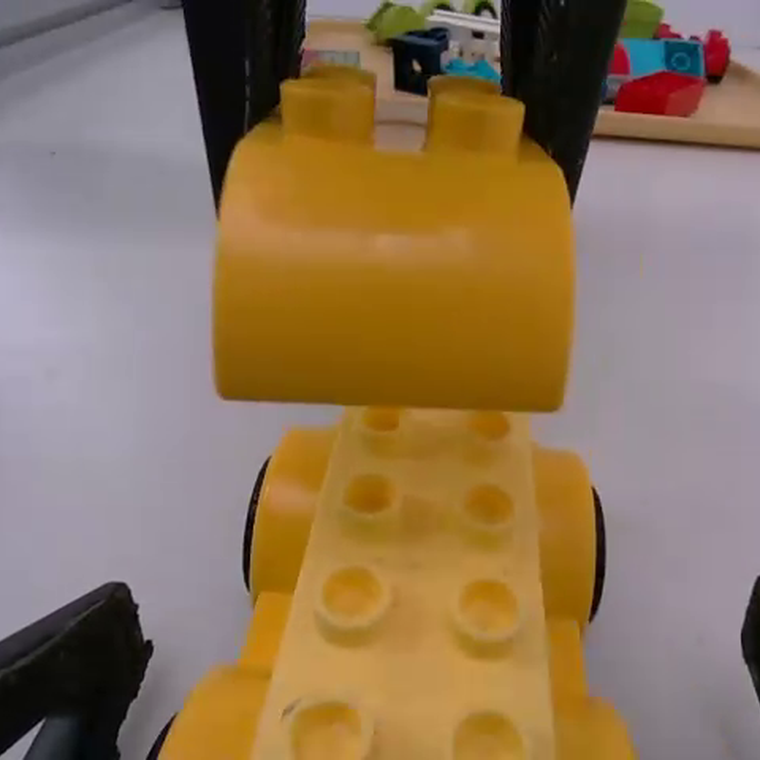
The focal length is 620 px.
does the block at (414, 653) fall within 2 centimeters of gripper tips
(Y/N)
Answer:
N
